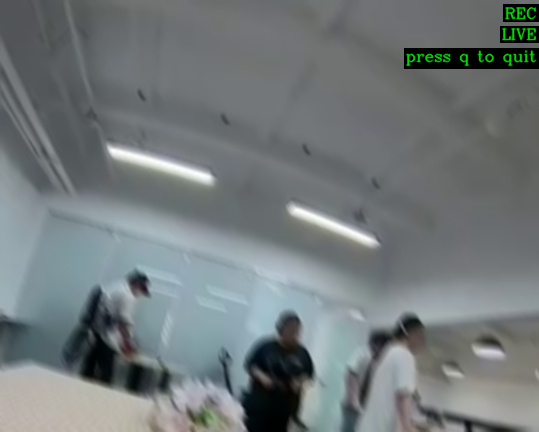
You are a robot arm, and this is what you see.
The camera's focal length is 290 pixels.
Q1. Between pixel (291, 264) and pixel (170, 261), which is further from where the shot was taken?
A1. Pixel (291, 264)

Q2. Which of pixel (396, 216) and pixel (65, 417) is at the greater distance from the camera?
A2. Pixel (396, 216)

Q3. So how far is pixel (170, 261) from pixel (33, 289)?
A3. 1.95 meters

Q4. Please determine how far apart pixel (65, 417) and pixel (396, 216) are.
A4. 4.40 meters

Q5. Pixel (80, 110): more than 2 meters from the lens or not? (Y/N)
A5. Y

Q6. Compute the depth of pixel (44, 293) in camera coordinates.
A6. 2.95 meters

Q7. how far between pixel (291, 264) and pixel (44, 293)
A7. 3.63 meters

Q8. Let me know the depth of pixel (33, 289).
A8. 2.91 meters

